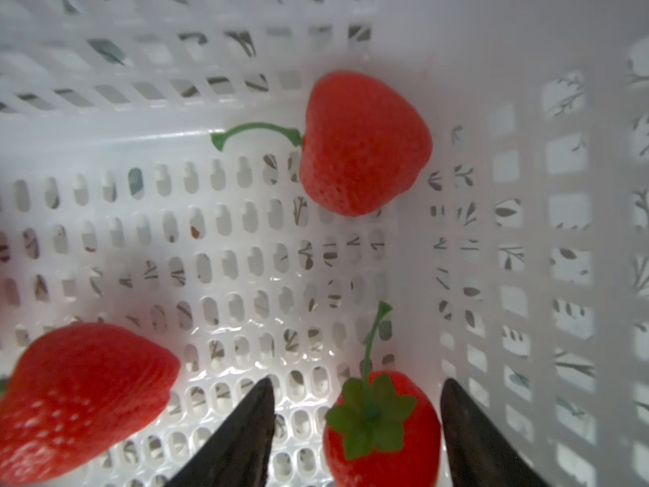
Centering the tool tip on the white basket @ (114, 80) calls for a sideways translation of 7.2 cm to the left.
To aim the arm at the strawberry @ (87, 389), jog it 8.0 cm to the left and 1.6 cm up.
For the jaws to point directly at the white basket, the camera frame direction is up.
Moving straight along its axis, the tool tip reaches the level of the white basket after 2.6 cm.
